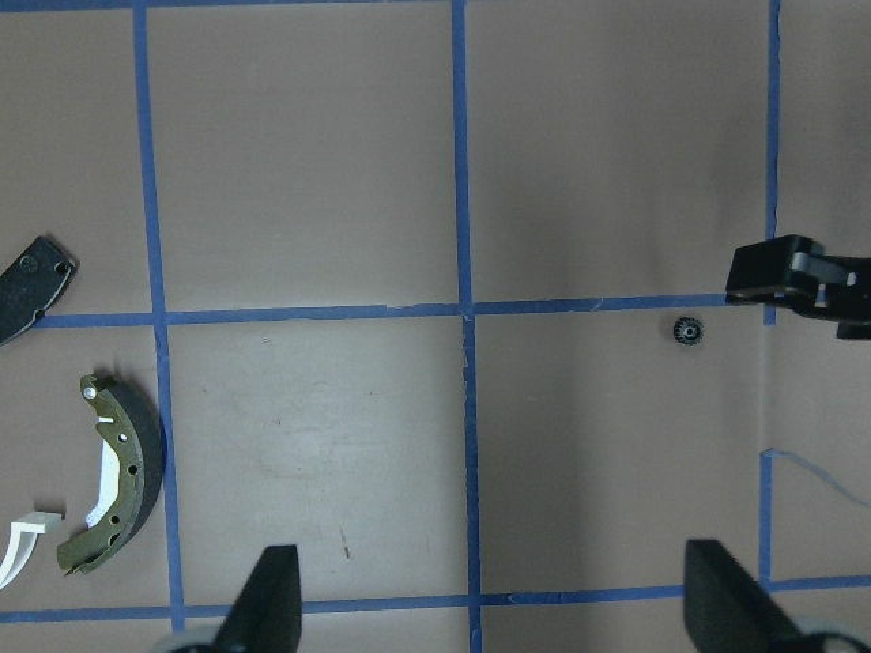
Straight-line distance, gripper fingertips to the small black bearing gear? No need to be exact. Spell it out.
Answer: fifteen inches
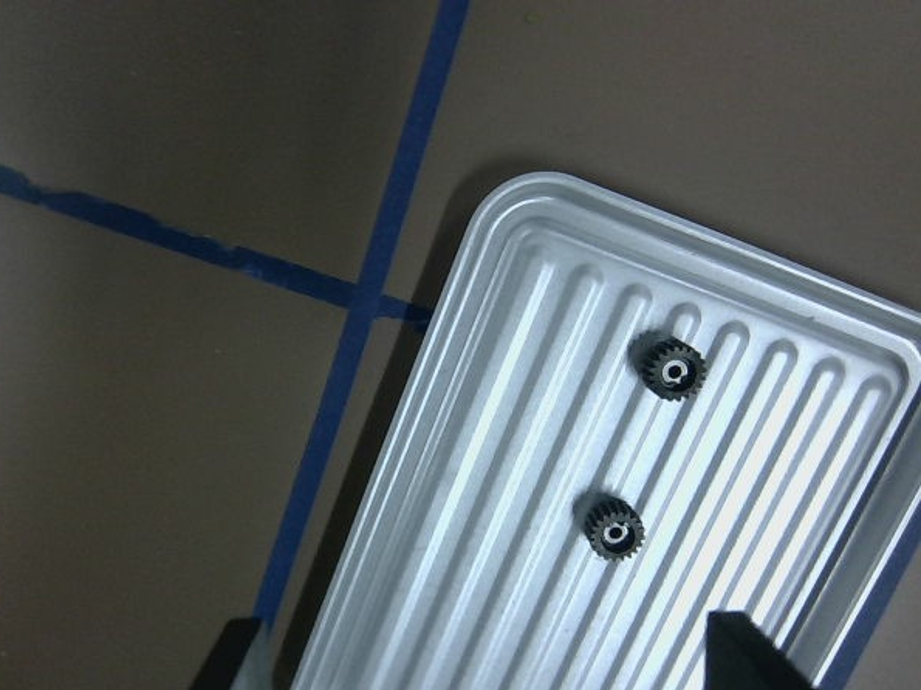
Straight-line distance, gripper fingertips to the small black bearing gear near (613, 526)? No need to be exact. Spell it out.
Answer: five inches
